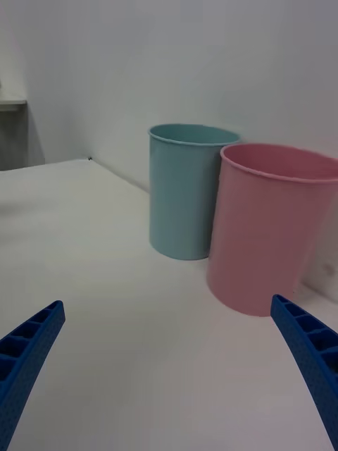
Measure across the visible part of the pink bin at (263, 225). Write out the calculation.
Real size ≈ 26.6 cm
Edges: (263, 316), (282, 146)
Size in pixels = √((282 − 263)² + (316 − 146)²) = 171 px
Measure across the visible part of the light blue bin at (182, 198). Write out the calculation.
Real size ≈ 26.8 cm
Edges: (194, 125), (194, 260)
Size in pixels = 260 − 125 = 135 px
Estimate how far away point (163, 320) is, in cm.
40.4
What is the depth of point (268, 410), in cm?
30.2
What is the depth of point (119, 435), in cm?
27.4
